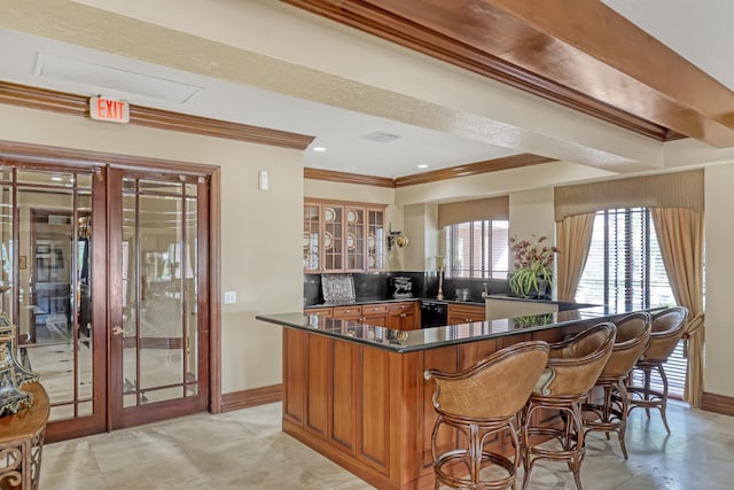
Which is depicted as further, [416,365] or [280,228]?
[280,228]

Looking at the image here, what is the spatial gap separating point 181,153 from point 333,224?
114 inches

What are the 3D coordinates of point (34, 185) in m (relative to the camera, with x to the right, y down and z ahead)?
(-2.59, -0.47, 3.68)

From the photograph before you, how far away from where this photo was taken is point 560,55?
2.34 metres

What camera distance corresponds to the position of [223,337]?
175 inches

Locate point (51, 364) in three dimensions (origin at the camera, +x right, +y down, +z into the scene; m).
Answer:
(-2.52, 0.95, 3.77)

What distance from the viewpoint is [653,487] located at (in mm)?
2953

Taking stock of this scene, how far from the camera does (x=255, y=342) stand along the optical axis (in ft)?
15.2

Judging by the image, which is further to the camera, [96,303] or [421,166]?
[421,166]

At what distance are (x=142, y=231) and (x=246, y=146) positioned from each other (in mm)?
1244

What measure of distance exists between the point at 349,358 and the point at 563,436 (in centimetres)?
153

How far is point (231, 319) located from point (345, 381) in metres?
1.71

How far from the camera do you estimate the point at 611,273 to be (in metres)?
5.30

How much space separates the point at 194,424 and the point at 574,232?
4514mm

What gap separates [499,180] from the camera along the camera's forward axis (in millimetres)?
6043

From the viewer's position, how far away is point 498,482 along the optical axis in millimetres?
2537

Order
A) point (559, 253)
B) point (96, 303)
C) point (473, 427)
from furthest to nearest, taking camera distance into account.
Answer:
1. point (559, 253)
2. point (96, 303)
3. point (473, 427)

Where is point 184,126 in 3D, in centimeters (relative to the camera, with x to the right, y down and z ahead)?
(-164, -106, 422)

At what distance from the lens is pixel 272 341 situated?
474 centimetres

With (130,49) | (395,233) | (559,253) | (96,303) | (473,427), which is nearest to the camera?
(130,49)

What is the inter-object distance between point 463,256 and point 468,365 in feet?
13.7

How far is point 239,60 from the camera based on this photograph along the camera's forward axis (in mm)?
2039
